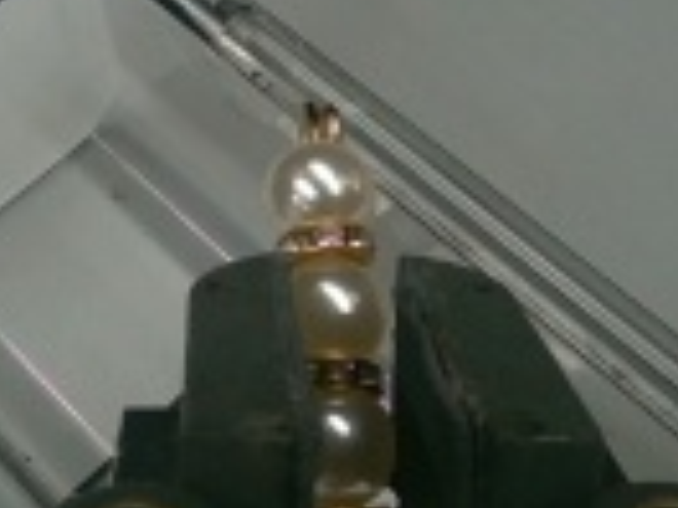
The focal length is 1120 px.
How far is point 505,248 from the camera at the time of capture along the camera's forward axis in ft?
0.533

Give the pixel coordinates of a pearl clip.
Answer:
[331, 418]

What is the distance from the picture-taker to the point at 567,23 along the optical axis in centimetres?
21.3

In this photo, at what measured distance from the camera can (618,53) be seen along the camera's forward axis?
0.209 metres

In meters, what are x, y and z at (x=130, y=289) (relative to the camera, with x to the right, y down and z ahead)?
(-0.036, 0.006, 0.188)

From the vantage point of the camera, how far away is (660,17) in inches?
8.37

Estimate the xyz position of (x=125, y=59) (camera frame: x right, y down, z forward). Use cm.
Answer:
(-3.7, -3.4, 19.2)

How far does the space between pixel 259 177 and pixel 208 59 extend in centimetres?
2.7

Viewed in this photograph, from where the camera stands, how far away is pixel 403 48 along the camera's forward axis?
0.691 ft

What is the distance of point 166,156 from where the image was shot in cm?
19.9

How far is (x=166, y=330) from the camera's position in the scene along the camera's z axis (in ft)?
0.604

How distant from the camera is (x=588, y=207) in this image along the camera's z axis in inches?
7.66
